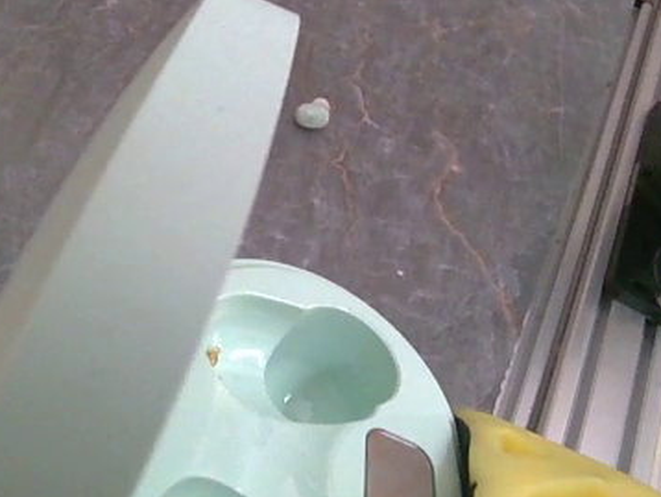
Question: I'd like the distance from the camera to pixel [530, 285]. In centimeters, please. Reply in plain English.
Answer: Estimated at 44.7 cm.

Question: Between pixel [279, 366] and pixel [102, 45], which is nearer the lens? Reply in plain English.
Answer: The nearer one is pixel [279, 366].

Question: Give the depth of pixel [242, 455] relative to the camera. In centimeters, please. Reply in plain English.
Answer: Close to 6.8 cm.

